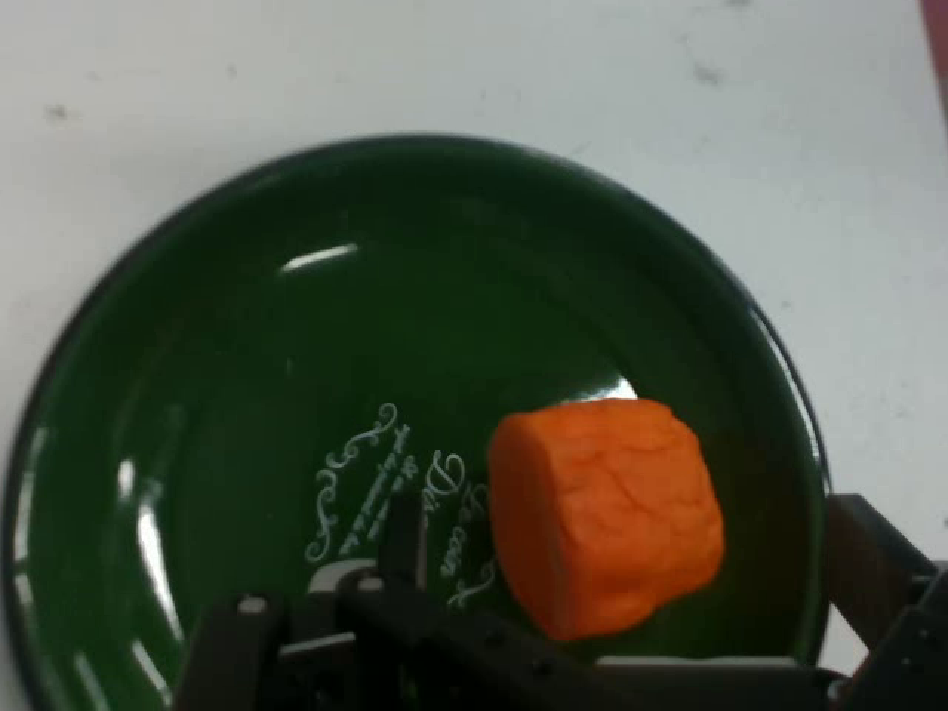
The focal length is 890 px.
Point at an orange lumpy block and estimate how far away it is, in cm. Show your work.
Pixel: (608, 511)
Opposite edges: (579, 400), (630, 629)
Size in pixels = sqrt((630 - 579)**2 + (629 - 400)**2) = 235 px
Real size ~ 5.9 cm
Depth = focal length * real size / size in pixels = 890 * 5.9 / 235 = 22.3 cm
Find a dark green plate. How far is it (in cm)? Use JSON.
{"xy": [283, 372], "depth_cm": 28.1}
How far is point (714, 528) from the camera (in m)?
0.23
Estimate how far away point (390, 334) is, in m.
0.29
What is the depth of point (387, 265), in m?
0.29
